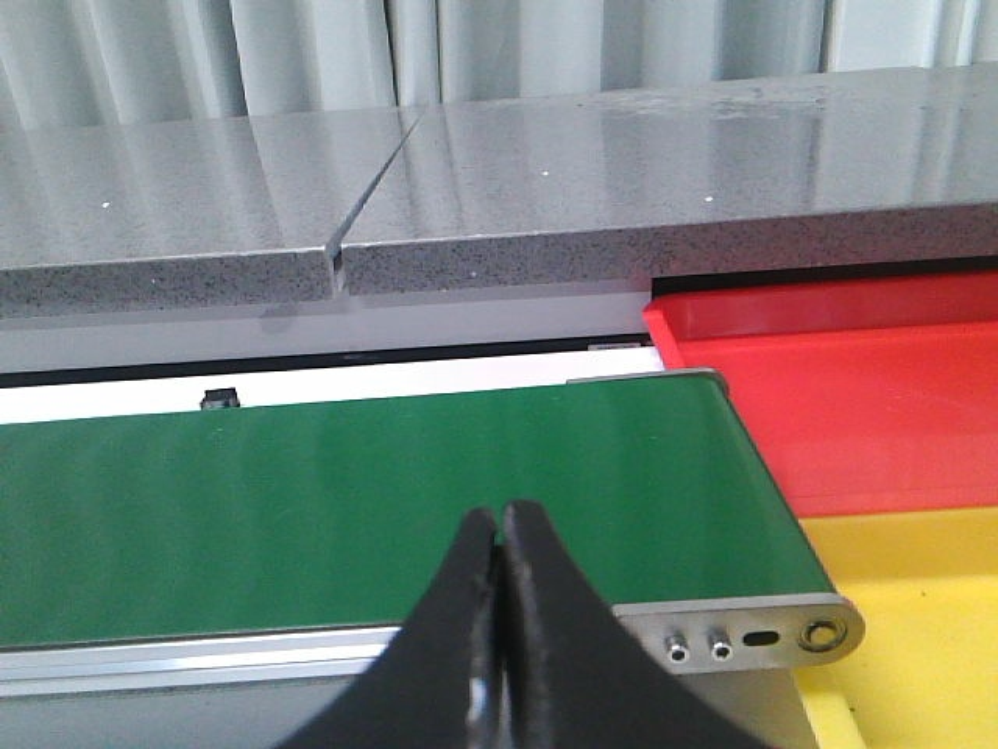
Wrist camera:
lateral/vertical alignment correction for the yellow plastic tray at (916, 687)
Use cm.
Right 15.5 centimetres, down 14.8 centimetres.

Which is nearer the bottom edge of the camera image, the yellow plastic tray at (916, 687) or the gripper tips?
The yellow plastic tray at (916, 687).

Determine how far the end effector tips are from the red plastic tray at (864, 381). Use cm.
44.3 centimetres.

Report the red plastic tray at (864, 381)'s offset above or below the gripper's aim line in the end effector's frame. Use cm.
Down 11.7 centimetres.

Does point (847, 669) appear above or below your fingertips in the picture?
Below.

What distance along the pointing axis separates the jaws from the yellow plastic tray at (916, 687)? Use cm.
13.2 centimetres.

